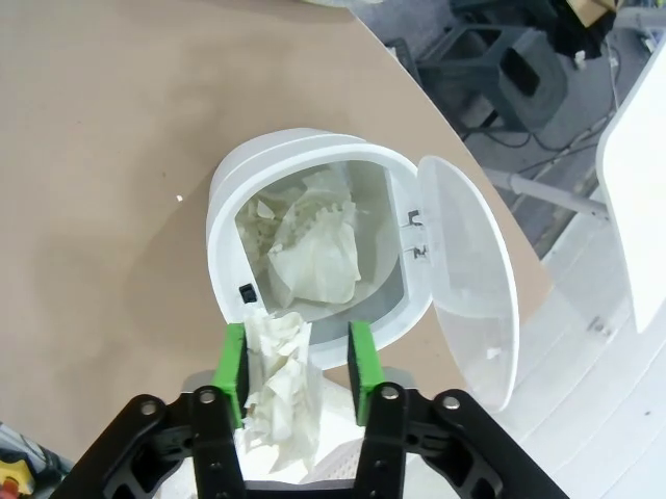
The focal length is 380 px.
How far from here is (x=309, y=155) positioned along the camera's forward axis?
18.0cm

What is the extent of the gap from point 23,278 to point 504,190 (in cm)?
164.4

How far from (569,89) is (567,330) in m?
1.109

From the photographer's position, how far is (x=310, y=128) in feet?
0.966

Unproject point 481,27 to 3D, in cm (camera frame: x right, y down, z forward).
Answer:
(47.3, -73.9, 99.2)

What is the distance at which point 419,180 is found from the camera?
19.6 centimetres

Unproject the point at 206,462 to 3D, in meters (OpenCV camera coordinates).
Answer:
(-0.030, 0.049, 0.078)

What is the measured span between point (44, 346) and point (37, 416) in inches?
4.47

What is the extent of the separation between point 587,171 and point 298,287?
199.4 cm

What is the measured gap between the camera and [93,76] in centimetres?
23.1

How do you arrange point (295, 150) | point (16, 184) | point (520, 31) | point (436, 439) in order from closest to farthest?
point (436, 439)
point (295, 150)
point (16, 184)
point (520, 31)

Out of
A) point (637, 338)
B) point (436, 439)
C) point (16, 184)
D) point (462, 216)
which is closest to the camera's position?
point (436, 439)

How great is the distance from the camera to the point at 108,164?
26.2 cm

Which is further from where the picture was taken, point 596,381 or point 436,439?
point 596,381

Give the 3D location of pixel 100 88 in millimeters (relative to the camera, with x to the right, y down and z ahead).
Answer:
(-183, -133, 237)

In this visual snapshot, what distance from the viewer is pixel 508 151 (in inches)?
55.92

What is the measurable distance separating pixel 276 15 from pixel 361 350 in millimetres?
266

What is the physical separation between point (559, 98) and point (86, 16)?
1.170 metres

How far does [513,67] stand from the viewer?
0.847m

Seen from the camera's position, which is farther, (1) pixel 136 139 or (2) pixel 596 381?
(2) pixel 596 381

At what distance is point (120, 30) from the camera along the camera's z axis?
0.224m

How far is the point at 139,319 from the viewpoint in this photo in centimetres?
31.9
